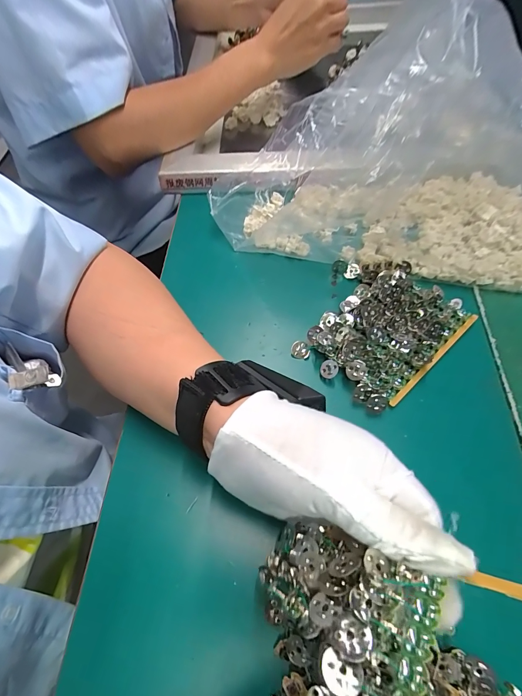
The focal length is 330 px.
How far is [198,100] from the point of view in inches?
17.05

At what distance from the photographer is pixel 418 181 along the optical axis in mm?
425

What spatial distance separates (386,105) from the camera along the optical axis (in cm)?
29.1

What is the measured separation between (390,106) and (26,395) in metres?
0.332

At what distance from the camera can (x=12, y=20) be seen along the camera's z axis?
1.107ft

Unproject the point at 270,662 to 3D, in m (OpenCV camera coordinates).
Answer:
(0.006, 0.233, 0.207)

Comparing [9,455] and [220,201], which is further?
[220,201]

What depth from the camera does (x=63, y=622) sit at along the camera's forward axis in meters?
0.191

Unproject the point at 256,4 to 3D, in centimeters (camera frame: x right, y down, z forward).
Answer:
(-1.9, -48.5, 58.1)

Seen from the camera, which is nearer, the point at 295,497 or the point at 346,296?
the point at 295,497

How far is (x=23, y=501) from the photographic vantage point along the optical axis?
0.171 meters

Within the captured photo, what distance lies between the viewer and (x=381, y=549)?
0.455 ft

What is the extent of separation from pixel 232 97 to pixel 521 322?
1.310ft

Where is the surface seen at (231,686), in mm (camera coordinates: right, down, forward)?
(-22, 246, 197)

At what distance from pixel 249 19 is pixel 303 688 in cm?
83.7

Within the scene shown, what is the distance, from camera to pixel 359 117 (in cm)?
37.8

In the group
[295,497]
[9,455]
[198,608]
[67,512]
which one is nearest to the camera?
[295,497]

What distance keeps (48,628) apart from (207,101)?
54.0 cm

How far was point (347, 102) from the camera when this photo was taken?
0.390 m

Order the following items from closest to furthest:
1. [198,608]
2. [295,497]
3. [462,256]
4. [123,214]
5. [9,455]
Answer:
[295,497]
[9,455]
[198,608]
[462,256]
[123,214]

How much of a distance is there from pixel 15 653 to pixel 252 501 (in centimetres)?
17.1

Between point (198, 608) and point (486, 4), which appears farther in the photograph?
point (486, 4)

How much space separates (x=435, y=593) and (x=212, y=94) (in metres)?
0.515
